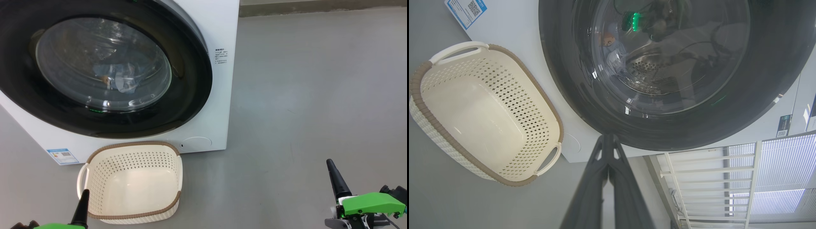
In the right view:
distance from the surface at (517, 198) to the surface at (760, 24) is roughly 61.8 cm
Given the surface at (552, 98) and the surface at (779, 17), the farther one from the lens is the surface at (552, 98).
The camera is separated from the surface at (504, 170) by 38.8 cm.
